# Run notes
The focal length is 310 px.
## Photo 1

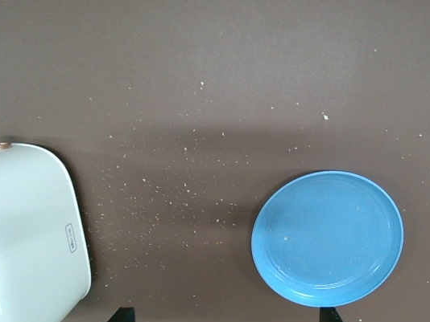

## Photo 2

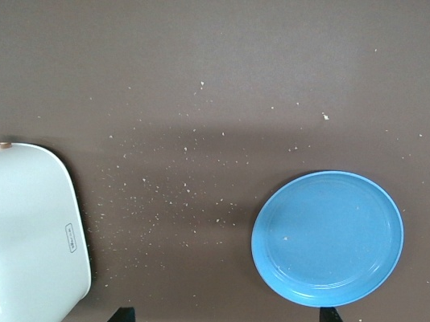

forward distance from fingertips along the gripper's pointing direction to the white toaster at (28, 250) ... 151 mm
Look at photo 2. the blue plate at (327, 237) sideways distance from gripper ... 117 mm to the right
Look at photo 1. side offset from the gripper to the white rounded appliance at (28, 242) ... 215 mm to the left
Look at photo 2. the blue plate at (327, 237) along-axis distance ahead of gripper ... 260 mm
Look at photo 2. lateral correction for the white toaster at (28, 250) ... left
